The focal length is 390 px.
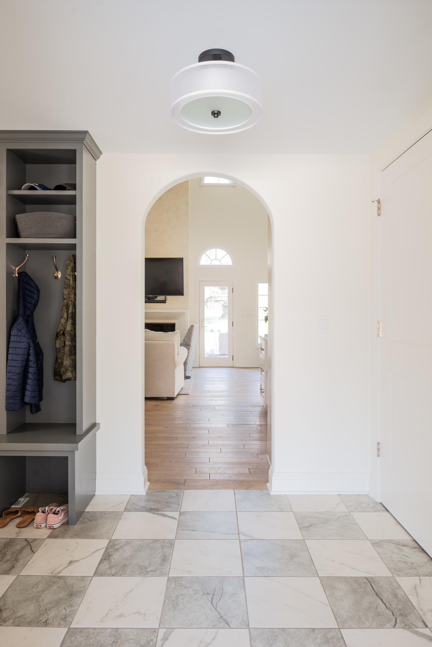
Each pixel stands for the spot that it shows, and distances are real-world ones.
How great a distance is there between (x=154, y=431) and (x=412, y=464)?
8.38ft

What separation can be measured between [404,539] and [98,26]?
276cm

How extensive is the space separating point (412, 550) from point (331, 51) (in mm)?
2361

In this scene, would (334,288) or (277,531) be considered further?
(334,288)

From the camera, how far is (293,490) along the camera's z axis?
2.60m

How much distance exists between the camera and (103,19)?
4.68 ft

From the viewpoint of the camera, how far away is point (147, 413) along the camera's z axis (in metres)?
4.69

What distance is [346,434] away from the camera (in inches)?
103

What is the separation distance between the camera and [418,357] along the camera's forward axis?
2.04 metres

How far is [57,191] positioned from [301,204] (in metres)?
1.56

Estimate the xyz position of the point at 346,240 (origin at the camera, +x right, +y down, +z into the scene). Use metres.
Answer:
(0.88, -0.56, 2.62)

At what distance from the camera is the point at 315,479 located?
2.60 m

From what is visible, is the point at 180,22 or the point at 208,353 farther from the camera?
the point at 208,353

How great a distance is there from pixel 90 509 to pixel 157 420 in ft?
6.45

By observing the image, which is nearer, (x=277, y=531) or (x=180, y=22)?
(x=180, y=22)

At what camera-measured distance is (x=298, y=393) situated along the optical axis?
8.59ft

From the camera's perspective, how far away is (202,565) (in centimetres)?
185

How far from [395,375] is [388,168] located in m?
1.26

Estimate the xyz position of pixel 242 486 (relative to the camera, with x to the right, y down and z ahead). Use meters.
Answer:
(0.18, 1.14, 2.70)

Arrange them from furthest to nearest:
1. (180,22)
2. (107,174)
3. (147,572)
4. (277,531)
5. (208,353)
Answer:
(208,353) > (107,174) > (277,531) > (147,572) > (180,22)

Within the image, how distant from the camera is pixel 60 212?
2646 millimetres

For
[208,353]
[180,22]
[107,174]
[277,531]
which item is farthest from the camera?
[208,353]

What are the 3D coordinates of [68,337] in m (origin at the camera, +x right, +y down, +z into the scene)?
(-0.93, 0.09, 2.43)
